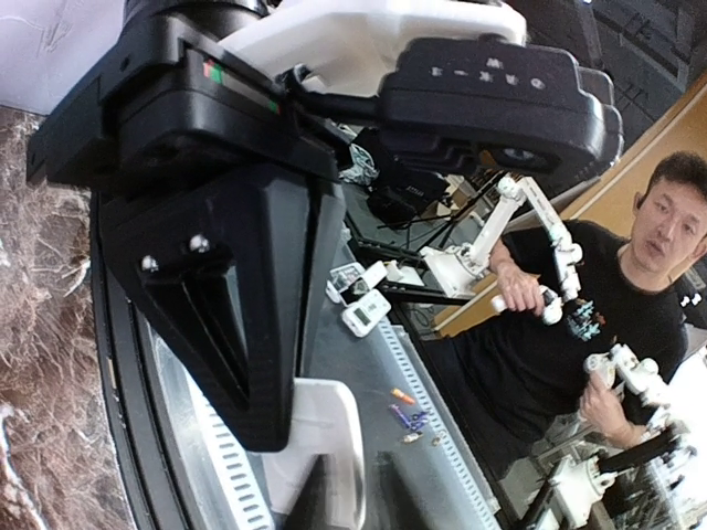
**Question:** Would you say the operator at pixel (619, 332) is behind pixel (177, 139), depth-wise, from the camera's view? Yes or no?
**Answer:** yes

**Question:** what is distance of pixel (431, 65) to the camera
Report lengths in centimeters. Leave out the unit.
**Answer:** 6.7

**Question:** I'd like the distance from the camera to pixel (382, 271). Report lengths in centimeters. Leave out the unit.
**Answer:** 70.8

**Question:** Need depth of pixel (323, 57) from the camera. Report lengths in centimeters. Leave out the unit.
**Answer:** 8.4

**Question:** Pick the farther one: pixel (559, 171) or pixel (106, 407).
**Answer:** pixel (106, 407)

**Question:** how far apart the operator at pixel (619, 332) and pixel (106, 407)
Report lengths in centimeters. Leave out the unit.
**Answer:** 100.4

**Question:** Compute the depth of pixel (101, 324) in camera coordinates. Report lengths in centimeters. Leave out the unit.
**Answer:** 31.8

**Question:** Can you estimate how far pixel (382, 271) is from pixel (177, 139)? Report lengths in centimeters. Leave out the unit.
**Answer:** 65.5

